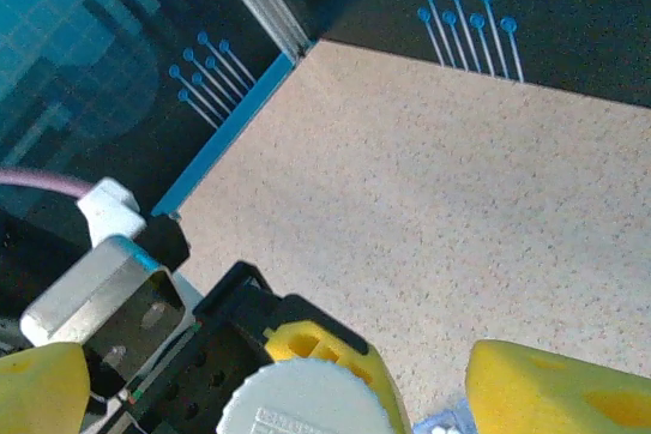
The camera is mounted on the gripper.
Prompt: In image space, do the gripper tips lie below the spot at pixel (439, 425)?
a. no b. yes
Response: a

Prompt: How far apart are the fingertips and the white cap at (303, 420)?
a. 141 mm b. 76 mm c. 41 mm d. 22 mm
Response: d

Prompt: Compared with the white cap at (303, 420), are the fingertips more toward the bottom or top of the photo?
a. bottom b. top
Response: b

